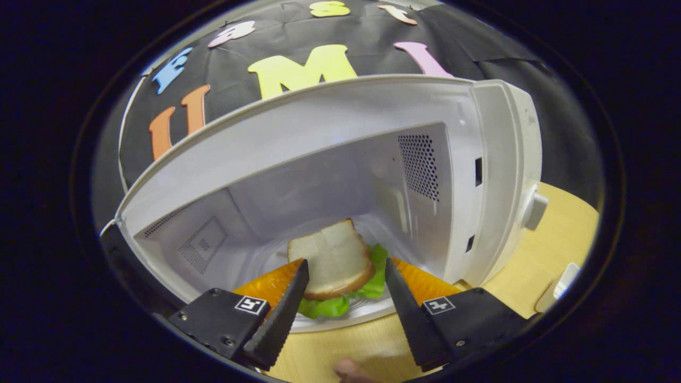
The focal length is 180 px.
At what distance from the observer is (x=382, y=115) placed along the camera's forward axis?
7.2 cm

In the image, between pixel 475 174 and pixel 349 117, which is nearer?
pixel 349 117

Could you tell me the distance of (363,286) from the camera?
155mm

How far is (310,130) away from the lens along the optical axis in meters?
0.07

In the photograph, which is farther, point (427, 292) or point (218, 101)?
point (218, 101)

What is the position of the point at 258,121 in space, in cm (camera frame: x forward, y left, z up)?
(6.3, 3.8, 3.7)

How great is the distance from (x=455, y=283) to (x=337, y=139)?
25.3cm

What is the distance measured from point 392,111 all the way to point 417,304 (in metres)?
0.12

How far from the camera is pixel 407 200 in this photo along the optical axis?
17.8 centimetres

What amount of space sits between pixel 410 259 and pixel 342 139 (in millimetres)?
204

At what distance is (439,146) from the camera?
0.10m

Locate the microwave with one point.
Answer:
(319,160)

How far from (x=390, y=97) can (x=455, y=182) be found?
0.08 m

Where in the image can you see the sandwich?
[336,266]

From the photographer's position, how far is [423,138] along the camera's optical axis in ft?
0.36

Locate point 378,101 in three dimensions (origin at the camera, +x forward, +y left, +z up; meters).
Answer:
(0.068, -0.017, 0.050)

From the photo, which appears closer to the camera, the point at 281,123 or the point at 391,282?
the point at 281,123

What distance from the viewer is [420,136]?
0.370 feet

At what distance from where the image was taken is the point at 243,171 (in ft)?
0.23
